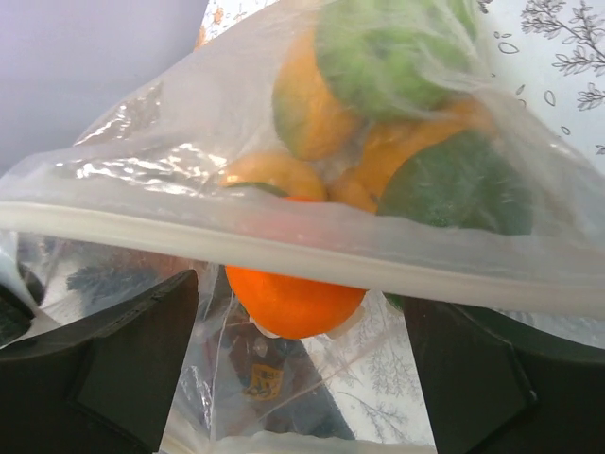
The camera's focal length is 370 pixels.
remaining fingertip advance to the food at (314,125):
12.8 cm.
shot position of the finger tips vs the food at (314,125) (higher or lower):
Lower.
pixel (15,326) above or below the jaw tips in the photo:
Below.
